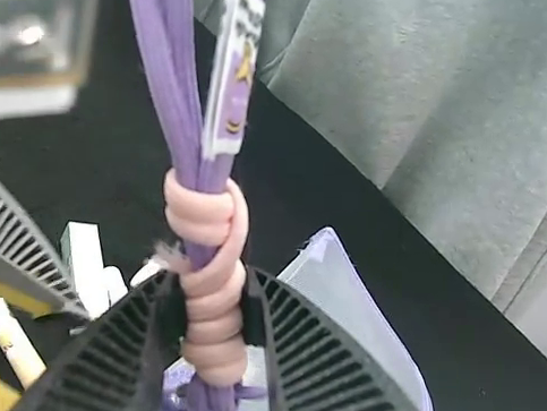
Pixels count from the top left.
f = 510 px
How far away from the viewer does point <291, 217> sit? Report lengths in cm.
About 41.5 cm from the camera.
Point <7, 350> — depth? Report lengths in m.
Maybe 0.222 m.
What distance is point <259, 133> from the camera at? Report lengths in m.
Looks like 0.485 m.
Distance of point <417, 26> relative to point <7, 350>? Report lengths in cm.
~43.3 cm
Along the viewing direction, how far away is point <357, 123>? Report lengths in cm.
55.5 cm or so.
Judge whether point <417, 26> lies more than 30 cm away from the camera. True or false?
True.
